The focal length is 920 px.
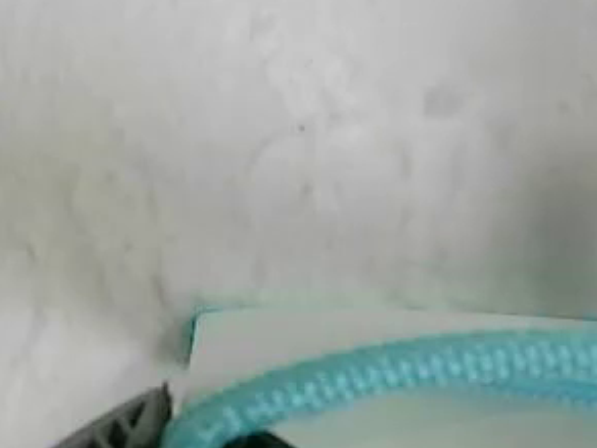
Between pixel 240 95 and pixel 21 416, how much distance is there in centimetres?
12.3

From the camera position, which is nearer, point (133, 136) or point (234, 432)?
point (234, 432)

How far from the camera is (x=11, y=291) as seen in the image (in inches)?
11.25

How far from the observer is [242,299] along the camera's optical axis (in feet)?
0.960

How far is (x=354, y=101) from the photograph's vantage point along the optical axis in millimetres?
304

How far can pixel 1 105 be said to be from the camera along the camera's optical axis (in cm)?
29.3

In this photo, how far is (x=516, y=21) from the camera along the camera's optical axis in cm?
31.3

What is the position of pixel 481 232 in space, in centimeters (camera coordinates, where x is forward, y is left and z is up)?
(30.4, -5.9, -0.3)

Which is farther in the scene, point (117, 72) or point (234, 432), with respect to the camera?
point (117, 72)

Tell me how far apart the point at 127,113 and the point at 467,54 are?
113mm

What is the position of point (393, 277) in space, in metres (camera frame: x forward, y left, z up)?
(0.300, -0.030, -0.017)

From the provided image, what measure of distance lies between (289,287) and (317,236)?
0.062ft

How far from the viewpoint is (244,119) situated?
30.0cm

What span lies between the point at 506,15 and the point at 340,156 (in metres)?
0.073

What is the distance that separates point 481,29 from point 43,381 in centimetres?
18.2

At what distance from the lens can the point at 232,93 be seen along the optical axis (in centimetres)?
30.0

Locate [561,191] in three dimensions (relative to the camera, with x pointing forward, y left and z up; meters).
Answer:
(0.309, -0.085, 0.011)

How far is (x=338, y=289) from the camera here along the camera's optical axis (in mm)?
297

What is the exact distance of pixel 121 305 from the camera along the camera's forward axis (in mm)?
289

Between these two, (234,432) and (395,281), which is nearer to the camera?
(234,432)

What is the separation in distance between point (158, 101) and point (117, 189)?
0.104 ft
